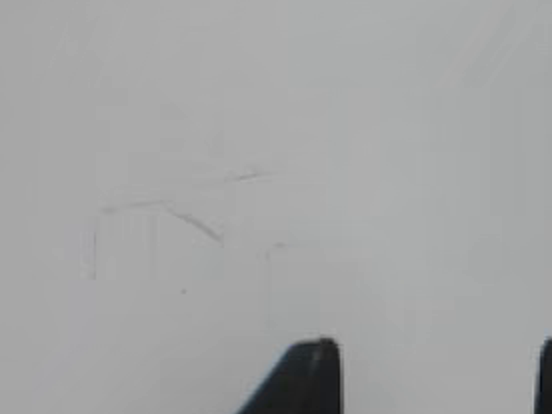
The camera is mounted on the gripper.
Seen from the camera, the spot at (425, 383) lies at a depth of 390 mm.
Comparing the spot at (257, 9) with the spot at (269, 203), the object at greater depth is the spot at (257, 9).
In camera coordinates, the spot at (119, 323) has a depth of 429 mm.
